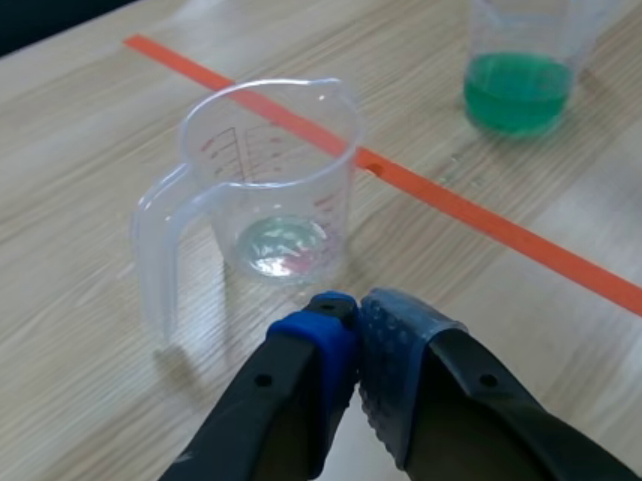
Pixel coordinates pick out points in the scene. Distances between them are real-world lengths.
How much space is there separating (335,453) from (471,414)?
0.20 meters

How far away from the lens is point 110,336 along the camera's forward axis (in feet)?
1.03

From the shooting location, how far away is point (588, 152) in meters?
0.42

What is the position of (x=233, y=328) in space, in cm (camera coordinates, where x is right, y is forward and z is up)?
(-4.8, 31.6, -4.8)

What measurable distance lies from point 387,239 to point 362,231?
0.056 ft

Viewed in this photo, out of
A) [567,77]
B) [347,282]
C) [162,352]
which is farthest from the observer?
[567,77]

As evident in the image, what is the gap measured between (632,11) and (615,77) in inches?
5.08

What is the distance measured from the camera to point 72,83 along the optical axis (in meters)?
0.51

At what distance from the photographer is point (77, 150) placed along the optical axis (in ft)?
1.45

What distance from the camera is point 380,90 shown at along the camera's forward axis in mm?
486

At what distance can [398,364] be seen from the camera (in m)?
0.10

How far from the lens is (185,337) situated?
0.31 meters

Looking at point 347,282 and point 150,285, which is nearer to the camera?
point 150,285

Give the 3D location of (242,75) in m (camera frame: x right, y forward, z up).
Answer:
(-0.067, 0.512, 0.139)

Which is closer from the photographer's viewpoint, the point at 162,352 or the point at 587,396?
the point at 587,396

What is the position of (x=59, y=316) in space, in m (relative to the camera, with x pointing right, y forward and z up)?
(-0.148, 0.326, -0.043)

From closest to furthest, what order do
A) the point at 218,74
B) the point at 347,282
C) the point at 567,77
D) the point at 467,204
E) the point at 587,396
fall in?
1. the point at 587,396
2. the point at 347,282
3. the point at 467,204
4. the point at 567,77
5. the point at 218,74

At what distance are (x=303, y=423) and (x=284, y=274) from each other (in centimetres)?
23.7

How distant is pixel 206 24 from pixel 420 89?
0.754ft

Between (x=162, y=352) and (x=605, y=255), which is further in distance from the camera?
(x=605, y=255)

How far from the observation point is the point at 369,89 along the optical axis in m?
0.49

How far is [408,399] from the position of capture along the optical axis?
0.10 m

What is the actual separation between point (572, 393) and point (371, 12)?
433 mm
